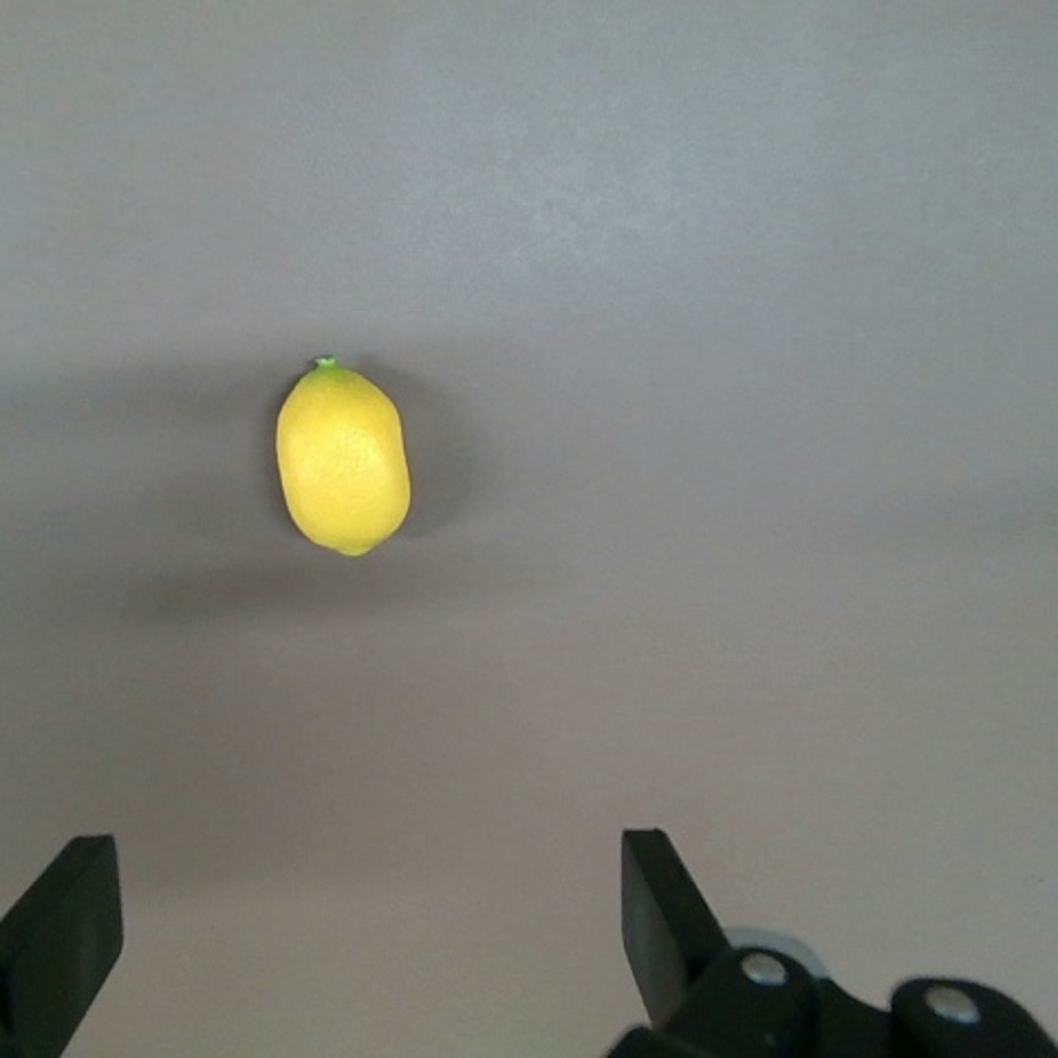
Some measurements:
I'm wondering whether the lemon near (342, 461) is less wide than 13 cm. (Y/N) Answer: Y.
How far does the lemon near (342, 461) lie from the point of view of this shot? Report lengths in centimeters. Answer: 38.1 cm.
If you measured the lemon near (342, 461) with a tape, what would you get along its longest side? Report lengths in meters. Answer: 0.094 m.
